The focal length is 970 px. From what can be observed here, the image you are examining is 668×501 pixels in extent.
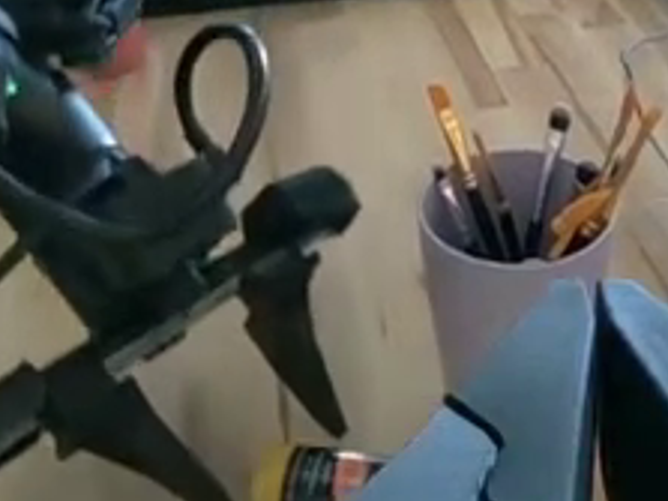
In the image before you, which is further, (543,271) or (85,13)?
(85,13)

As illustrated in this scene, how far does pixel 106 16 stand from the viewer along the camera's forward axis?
423 millimetres

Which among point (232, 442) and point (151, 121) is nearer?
point (232, 442)

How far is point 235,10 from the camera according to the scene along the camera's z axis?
0.817 m

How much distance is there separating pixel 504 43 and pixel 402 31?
0.084m

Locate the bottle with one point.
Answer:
(301, 487)

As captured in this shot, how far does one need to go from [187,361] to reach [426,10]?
15.94 inches

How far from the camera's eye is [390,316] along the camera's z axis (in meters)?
0.514

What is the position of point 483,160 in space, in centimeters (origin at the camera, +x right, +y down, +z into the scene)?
(6.2, -3.7, 39.1)

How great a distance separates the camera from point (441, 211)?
386 mm

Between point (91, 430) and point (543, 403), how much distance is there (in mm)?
341

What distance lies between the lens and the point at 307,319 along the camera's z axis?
1.435 ft

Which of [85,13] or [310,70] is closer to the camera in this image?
[85,13]

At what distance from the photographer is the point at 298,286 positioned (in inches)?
17.11

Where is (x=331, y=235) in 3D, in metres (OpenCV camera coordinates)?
(0.001, -0.007, 0.445)

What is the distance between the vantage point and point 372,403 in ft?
1.542

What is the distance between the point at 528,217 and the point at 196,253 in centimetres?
13.7

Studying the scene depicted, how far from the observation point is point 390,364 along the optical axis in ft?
1.600
